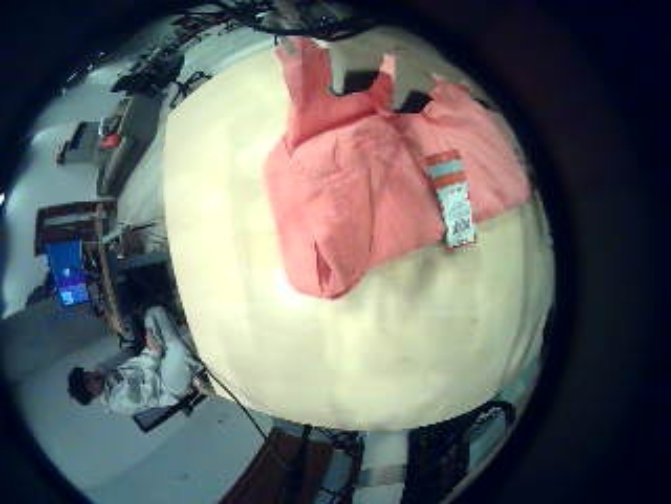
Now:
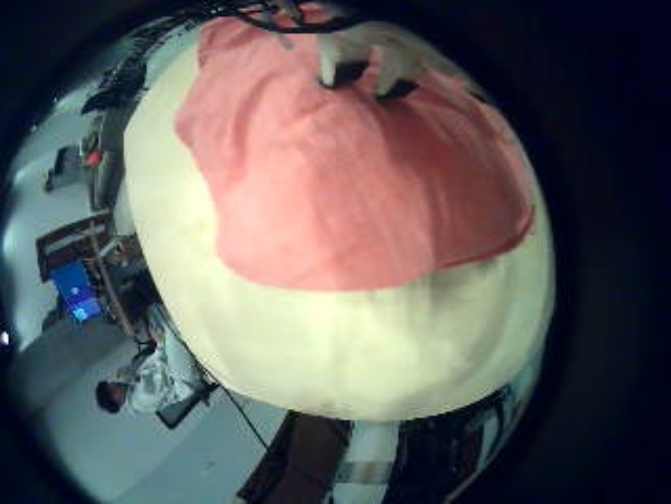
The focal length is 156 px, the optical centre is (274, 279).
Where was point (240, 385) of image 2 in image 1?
[257, 399]
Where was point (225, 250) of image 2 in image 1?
[324, 261]
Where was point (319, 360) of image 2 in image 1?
[365, 368]
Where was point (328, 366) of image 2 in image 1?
[371, 374]
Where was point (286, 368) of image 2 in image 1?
[327, 379]
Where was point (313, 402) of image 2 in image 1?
[341, 413]
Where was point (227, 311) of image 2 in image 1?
[278, 321]
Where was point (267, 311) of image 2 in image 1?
[328, 323]
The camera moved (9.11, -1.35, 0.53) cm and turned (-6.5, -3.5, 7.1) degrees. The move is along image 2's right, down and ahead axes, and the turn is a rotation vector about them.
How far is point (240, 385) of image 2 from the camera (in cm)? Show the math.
In image 1: (257, 399)
Lens distortion: too large to triangulate
Depth ≈ 31.3 cm
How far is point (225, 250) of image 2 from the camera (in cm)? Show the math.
In image 1: (324, 261)
Lens distortion: small
With the camera's turn undone = (324, 261) rotated by (6.5, 3.5, -7.1) degrees = (332, 235)
Shift in x = 332 − 225 = 107 px
Pixels from centre = 332 − 274 = 58 px
Depth = (focal length × move right − pixels from centre × move ahead) ÷ shift = (156 × 9.11 − 58 × 0.53) ÷ 107 = (1421.16 − 30.74) ÷ 107 = 1390.42 ÷ 107 = 13.0 cm
